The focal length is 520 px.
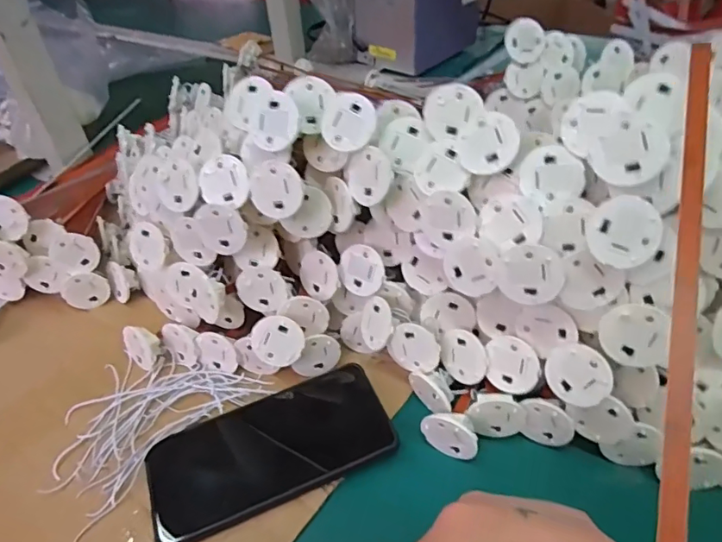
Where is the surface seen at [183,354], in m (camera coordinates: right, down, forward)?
(-0.143, 0.067, 0.419)

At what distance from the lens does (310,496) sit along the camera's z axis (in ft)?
1.12

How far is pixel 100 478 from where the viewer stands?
1.177 feet

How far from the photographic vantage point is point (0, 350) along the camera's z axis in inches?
18.07

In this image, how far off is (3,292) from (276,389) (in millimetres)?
294

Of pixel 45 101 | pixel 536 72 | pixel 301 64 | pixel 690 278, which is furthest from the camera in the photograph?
pixel 301 64

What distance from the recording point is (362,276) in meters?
0.39

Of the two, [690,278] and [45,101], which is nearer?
[690,278]

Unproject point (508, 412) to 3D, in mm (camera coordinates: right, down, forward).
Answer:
(98, 93, 345)

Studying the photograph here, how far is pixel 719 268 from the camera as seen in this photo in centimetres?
32.0

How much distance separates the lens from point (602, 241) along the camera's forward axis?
11.16 inches

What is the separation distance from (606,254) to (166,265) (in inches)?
12.26

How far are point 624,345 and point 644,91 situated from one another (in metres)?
0.15

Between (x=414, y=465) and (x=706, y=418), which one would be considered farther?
(x=414, y=465)

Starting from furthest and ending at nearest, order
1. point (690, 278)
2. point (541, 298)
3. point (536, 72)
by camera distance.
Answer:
1. point (536, 72)
2. point (541, 298)
3. point (690, 278)

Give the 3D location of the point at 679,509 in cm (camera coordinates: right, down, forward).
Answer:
(12.7, 9.5, 20.7)

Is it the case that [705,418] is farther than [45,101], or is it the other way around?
[45,101]

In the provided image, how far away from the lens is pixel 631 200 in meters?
0.28

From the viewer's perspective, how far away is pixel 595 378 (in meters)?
0.31

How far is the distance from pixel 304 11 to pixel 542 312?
0.89 m

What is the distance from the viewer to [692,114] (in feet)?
0.88

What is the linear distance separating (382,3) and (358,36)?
0.252 feet

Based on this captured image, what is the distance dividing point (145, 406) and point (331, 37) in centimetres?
72.5
